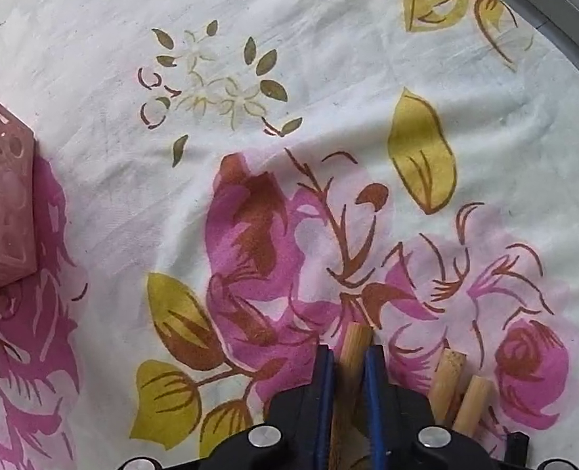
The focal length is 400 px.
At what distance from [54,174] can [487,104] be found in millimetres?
181

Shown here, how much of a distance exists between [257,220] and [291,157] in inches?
0.96

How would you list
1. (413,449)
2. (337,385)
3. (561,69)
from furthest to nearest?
(561,69) > (337,385) > (413,449)

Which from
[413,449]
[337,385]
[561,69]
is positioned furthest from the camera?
[561,69]

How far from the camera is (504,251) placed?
0.13 metres

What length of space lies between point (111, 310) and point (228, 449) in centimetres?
8.3

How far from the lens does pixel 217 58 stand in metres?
0.16

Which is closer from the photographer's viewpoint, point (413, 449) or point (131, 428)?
point (413, 449)

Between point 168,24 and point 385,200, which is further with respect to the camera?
point 168,24

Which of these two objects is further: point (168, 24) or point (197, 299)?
point (168, 24)

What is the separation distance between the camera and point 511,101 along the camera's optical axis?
0.459 ft

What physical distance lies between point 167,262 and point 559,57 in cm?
19.0

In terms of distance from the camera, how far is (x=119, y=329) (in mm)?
135

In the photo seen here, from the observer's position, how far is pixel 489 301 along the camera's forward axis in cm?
12.4

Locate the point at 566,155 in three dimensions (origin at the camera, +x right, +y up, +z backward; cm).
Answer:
(10.9, 3.4, -13.3)

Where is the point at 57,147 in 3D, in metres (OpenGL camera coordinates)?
(-0.104, 0.040, -0.156)

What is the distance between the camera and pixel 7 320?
0.14 m

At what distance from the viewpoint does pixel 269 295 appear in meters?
0.13

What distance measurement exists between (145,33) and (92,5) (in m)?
0.05

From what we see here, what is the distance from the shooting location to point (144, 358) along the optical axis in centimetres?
13.1

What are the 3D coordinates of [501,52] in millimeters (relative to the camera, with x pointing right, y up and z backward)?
(89, 82, -146)

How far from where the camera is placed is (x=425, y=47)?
0.15 m

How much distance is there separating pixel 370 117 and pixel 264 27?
0.06 m
